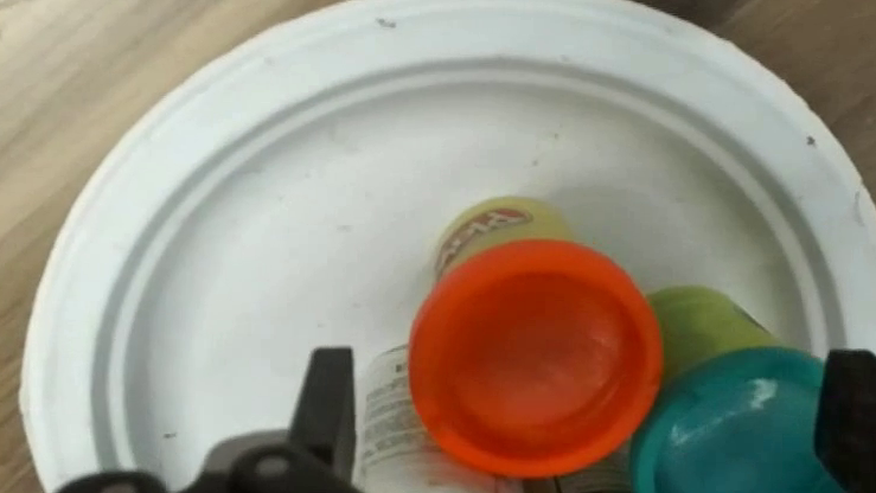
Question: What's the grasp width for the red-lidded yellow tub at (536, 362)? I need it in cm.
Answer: 5.0 cm

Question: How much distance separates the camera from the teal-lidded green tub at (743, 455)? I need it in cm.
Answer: 18.2 cm

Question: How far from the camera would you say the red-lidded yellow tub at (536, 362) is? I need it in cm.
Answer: 17.3 cm

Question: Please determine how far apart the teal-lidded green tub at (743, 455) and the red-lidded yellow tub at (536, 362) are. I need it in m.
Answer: 0.050 m

